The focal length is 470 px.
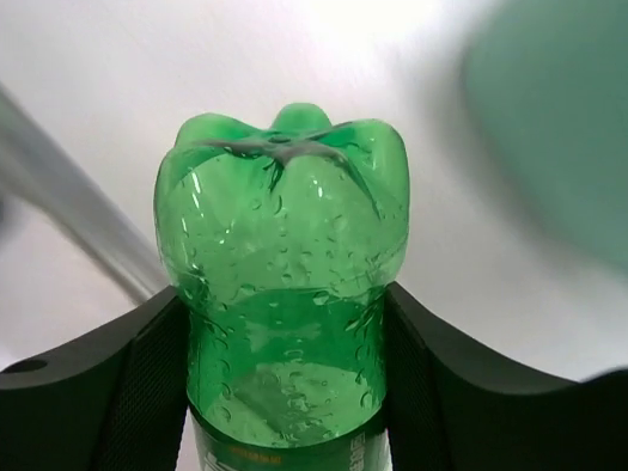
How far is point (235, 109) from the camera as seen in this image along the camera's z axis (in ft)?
0.956

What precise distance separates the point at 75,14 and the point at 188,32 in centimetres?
7.2

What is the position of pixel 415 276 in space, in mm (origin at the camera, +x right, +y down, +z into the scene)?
(67, 27, 308)

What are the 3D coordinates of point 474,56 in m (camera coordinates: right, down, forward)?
(0.095, -0.106, 0.277)

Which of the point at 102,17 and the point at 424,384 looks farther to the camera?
the point at 102,17

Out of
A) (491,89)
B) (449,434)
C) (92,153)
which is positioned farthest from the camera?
(92,153)

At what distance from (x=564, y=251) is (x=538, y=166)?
5.8 centimetres

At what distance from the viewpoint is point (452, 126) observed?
28.7 centimetres

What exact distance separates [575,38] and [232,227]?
0.880 ft

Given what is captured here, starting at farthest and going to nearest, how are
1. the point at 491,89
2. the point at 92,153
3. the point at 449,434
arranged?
the point at 92,153 > the point at 491,89 > the point at 449,434

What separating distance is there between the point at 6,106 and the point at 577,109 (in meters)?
0.361

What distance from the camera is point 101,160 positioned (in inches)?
11.91

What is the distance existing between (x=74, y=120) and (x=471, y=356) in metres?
0.297

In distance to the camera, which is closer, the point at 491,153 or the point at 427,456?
the point at 427,456

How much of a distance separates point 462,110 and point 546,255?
108mm

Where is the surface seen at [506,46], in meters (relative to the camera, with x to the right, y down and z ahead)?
(0.114, -0.112, 0.274)

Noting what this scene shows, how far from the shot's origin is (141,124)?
296 millimetres

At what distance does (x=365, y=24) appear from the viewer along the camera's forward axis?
277 mm

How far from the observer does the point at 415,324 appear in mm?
102

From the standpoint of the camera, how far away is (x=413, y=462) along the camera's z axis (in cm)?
9.3

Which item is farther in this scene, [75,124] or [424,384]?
[75,124]

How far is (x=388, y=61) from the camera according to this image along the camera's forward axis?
0.921ft

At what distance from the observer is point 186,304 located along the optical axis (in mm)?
119
